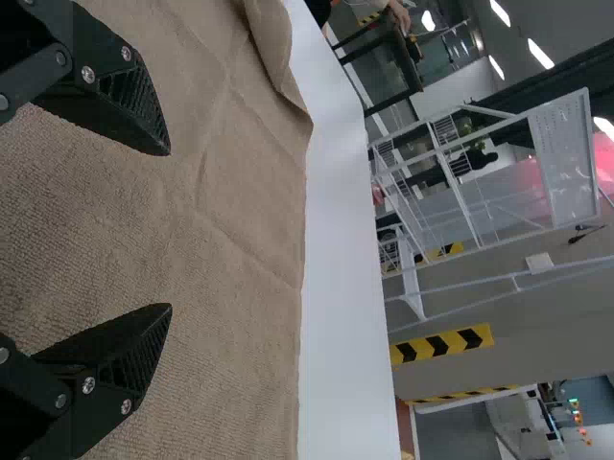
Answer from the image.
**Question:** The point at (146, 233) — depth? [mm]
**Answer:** ~248 millimetres

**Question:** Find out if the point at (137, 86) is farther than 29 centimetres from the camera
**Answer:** no

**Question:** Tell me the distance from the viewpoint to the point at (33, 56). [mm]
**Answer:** ~92 millimetres

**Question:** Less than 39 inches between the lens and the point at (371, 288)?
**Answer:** yes

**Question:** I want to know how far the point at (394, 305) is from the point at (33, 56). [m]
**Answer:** ~2.512 metres

